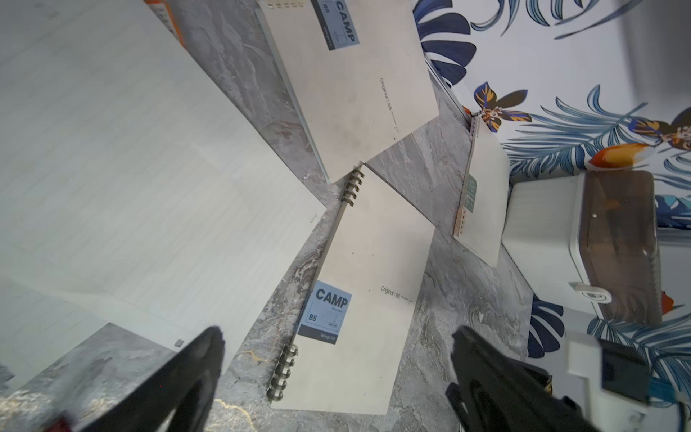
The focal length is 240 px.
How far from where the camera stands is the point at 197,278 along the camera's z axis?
0.205 meters

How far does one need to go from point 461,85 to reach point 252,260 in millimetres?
483

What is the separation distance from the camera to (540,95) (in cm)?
43.0

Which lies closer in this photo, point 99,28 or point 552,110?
point 99,28

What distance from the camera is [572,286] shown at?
21.47 inches

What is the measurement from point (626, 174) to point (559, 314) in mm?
419

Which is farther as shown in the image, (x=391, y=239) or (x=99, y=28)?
(x=391, y=239)

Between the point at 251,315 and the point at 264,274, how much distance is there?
0.123ft

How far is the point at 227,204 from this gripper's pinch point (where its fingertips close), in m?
0.170

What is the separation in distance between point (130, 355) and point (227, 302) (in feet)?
0.232

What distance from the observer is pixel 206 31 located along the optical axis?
0.213m

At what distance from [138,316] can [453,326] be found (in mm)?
461

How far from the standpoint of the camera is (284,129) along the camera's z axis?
0.254 meters

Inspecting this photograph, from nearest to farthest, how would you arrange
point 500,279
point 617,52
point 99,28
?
1. point 99,28
2. point 617,52
3. point 500,279

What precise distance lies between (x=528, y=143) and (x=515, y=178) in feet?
0.492

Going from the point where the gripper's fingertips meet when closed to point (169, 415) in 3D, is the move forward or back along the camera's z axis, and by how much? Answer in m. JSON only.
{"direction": "back", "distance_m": 0.031}

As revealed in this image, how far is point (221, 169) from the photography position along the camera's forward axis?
218 mm

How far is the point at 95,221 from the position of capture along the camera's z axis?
170 mm

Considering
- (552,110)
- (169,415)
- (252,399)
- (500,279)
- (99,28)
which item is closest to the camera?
(169,415)

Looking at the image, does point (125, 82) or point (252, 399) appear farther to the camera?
point (252, 399)

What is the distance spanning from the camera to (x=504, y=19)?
35.4 centimetres

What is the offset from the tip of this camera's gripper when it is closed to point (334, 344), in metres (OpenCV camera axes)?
(-0.008, 0.104, 0.189)

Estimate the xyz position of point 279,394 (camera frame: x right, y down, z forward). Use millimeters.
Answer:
(-61, 177, 240)

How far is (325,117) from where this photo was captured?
0.284 meters

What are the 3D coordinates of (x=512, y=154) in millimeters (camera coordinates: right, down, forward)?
(413, -112, 580)

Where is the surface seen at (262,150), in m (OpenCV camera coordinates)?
(-0.078, -0.050, 0.239)

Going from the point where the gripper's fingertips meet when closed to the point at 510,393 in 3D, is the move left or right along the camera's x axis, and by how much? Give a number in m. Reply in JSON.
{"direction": "right", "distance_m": 0.049}
